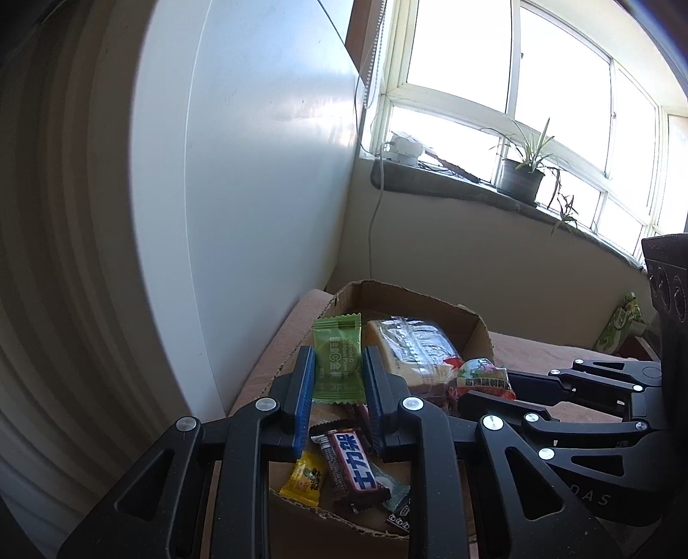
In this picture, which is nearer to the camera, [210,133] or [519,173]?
[210,133]

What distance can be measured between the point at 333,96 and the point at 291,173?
17.2 cm

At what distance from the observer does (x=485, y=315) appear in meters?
0.760

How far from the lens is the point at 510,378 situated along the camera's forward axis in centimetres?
13.4

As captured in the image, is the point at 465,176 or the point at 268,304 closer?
the point at 268,304

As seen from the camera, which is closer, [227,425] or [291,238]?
[227,425]

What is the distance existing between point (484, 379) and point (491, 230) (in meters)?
0.661

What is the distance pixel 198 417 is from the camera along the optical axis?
0.489ft

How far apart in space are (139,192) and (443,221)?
2.338 feet

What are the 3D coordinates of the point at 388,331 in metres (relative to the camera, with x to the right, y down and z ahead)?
(0.051, 0.048, 0.270)

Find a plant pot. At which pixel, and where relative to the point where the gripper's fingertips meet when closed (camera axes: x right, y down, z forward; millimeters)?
(520,183), offset (542, -339, 477)

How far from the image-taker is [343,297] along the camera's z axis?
30.1cm

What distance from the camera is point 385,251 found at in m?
0.739

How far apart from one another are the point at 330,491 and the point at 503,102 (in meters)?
1.720

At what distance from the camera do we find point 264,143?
0.593 feet

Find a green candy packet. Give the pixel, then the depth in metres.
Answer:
(336, 358), 0.120 metres

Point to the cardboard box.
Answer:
(473,320)

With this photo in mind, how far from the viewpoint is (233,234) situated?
17.7 centimetres

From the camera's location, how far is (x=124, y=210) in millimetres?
74

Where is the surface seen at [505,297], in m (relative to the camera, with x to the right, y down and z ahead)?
(0.532, 0.037, 0.723)
